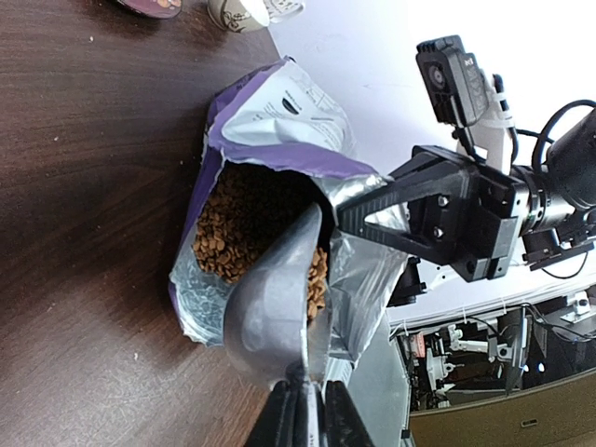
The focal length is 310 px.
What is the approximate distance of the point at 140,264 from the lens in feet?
0.698

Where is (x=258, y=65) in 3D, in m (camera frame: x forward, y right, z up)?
(0.513, -0.087, 0.305)

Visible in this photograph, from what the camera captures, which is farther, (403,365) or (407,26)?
(403,365)

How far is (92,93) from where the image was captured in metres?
0.195

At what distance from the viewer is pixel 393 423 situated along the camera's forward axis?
25.94 inches

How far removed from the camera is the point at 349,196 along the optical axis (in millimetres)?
180

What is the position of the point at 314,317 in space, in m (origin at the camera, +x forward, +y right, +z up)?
(0.148, 0.004, -0.041)

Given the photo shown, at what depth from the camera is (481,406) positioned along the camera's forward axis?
228.3 cm

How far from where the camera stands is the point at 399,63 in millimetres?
633

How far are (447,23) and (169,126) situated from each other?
0.662m

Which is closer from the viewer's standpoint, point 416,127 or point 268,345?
point 268,345

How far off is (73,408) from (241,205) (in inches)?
8.92

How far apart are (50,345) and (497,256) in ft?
0.885

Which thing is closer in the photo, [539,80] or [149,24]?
[149,24]

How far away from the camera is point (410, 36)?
0.603 meters

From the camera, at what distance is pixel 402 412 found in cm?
76.5

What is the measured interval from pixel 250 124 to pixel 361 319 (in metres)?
0.152

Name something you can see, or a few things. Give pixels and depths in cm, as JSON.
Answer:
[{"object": "silver scoop", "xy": [270, 307], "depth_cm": 9.7}, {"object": "purple printed bag", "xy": [279, 121], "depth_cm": 18.7}]
